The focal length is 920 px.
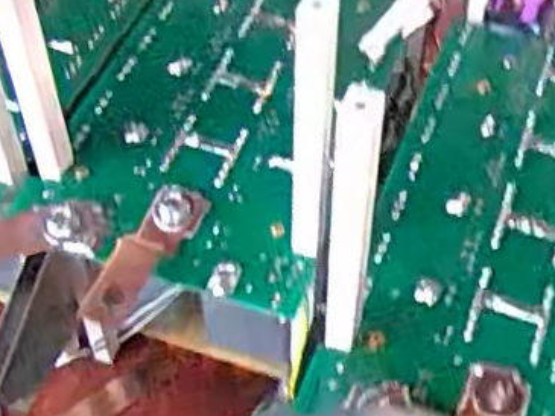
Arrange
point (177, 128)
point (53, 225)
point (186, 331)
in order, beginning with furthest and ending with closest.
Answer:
point (186, 331)
point (177, 128)
point (53, 225)

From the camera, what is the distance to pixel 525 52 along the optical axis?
0.45 metres

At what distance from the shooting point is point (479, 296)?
0.36 m

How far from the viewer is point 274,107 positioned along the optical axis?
0.43 meters

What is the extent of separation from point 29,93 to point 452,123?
187 millimetres

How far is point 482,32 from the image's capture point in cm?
45.9

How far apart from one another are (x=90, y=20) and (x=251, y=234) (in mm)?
163

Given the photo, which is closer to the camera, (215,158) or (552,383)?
(552,383)

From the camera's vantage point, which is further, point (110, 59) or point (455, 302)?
point (110, 59)

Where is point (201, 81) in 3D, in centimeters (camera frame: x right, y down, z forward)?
(-3.6, -6.1, 44.1)

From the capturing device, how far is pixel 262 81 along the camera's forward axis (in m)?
0.44

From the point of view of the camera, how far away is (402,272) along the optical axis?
0.37 meters

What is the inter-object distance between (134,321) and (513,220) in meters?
0.19

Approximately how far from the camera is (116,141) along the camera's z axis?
41.8 centimetres

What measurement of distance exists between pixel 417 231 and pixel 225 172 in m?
0.09

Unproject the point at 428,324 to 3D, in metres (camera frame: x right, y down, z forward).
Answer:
(0.058, 0.045, 0.359)

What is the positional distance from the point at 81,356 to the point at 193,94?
17.2 centimetres

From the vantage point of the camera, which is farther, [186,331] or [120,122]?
[186,331]

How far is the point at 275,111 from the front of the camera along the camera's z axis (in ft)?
1.39

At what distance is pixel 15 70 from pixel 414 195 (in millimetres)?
173

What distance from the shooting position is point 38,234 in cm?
38.5

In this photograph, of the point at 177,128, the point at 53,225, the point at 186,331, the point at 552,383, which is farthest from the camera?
the point at 186,331

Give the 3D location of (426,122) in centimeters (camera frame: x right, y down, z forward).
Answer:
(6.9, -4.0, 42.0)
